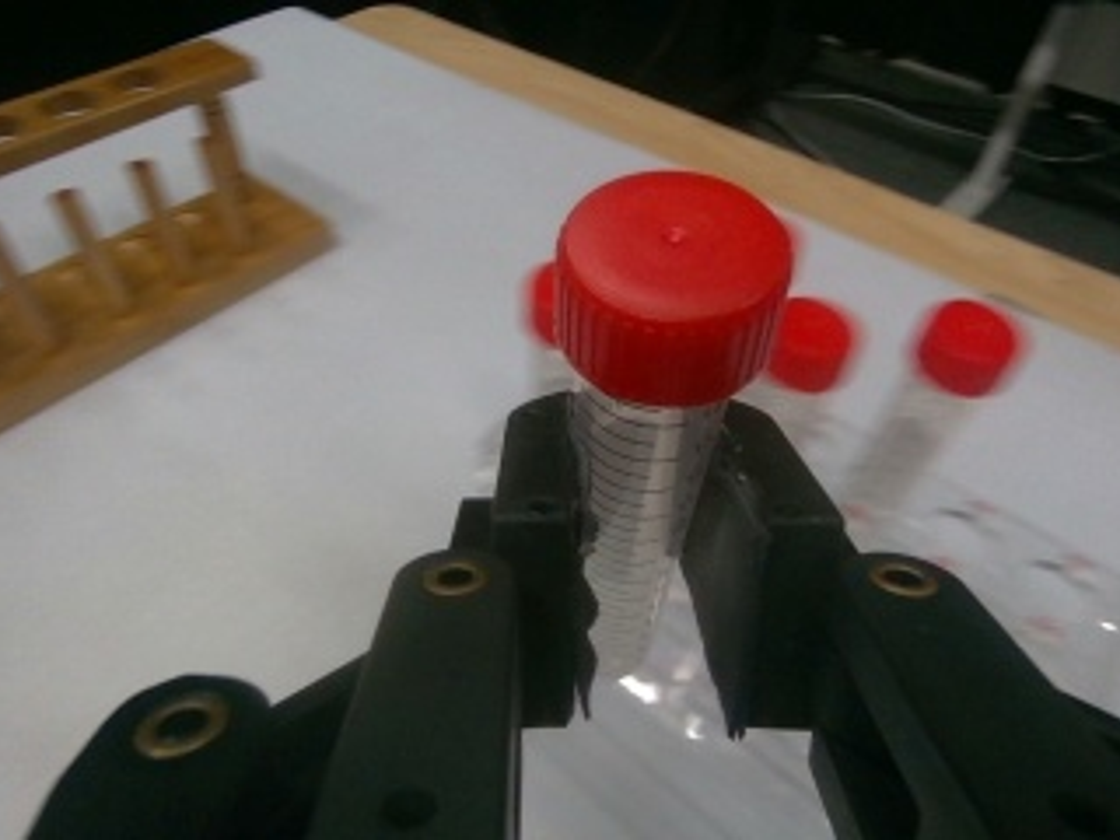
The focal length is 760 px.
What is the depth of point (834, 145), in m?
1.730
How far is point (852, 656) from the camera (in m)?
0.067
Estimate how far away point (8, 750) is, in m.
0.218
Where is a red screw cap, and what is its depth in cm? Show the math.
Pixel: (813, 334)
Endpoints: (797, 390), (825, 307)
Size in the image = √((825 - 797)² + (390 - 307)²) = 88 px
Real size ≈ 1.9 cm
Distance from the camera = focal length · real size / size in the image = 760 · 1.9 / 88 = 16.4 cm
